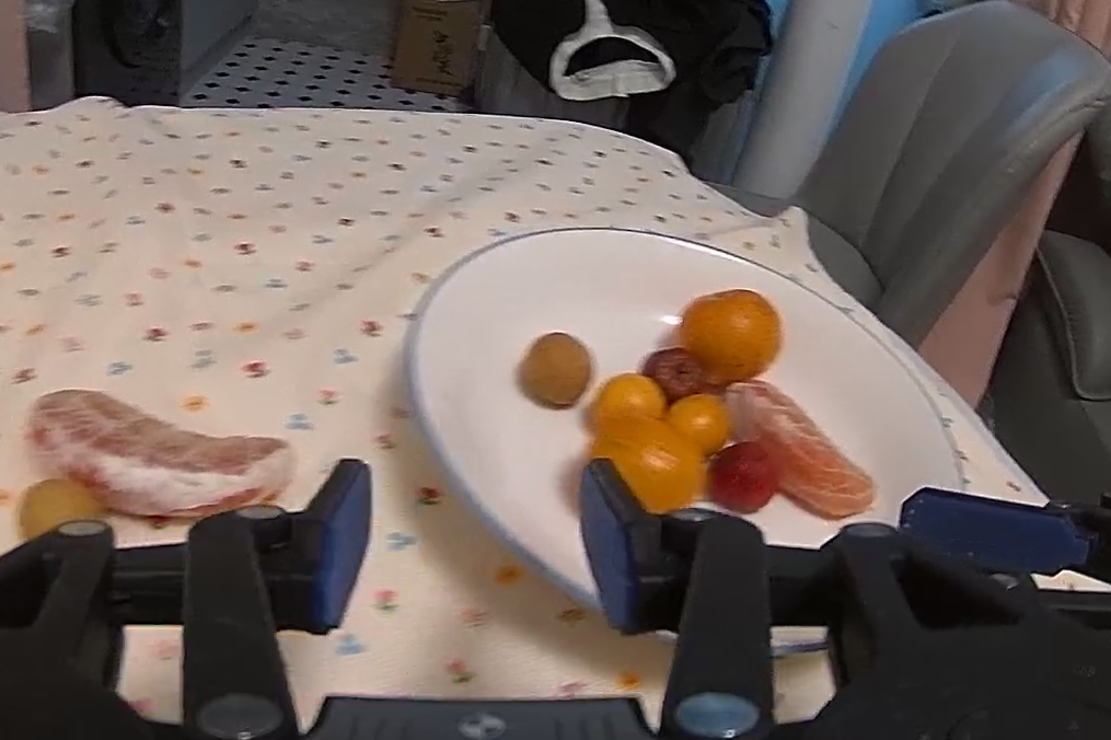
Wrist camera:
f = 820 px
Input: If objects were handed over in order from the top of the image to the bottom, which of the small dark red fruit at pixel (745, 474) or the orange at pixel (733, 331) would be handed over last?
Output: The small dark red fruit
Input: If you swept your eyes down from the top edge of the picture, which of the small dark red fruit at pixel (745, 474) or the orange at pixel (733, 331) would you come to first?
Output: The orange
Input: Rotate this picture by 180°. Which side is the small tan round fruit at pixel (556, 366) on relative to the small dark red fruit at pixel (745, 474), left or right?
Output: Right
